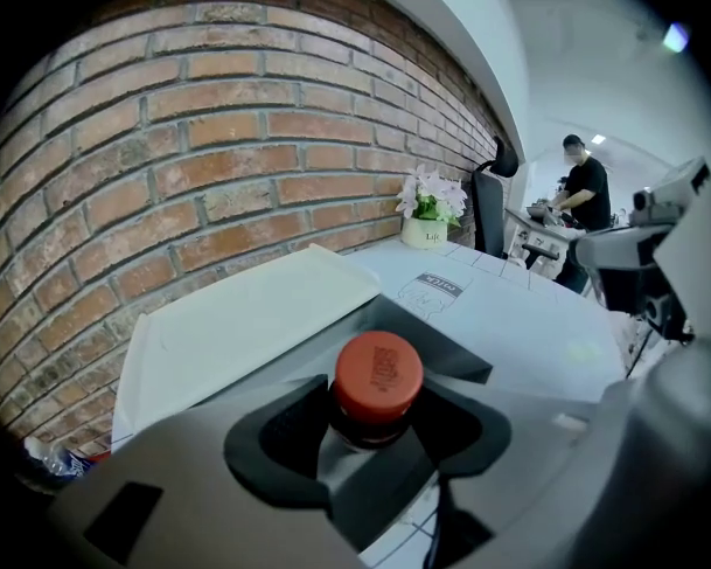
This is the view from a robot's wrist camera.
Out of the point at (382, 395) and the point at (493, 339), which one is the farther away?
[A] the point at (382, 395)
[B] the point at (493, 339)
=> B
From the camera's point of view, is the point at (368, 213) or the point at (302, 348) farther away?
[A] the point at (302, 348)
[B] the point at (368, 213)
=> B
Find the distance between the point at (368, 213) and the point at (264, 319).
[A] 37.0 centimetres
[B] 16.8 centimetres
[C] 81.2 centimetres
=> A
What's the distance to the point at (252, 161) from the camera position?
[A] 44.6 centimetres
[B] 22.7 centimetres
=> B
Which object, the point at (264, 319) or the point at (481, 317), has more distance to the camera?
[A] the point at (481, 317)
[B] the point at (264, 319)
=> A
How far is the point at (252, 161) to the point at (302, 348)?
[A] 28.8 centimetres
[B] 13.5 centimetres
[C] 6.3 centimetres
=> A
how far is the point at (493, 339) from the point at (382, 395) in real life
[A] 46.3 centimetres
[B] 21.3 centimetres
[C] 31.4 centimetres
[D] 68.3 centimetres
=> B
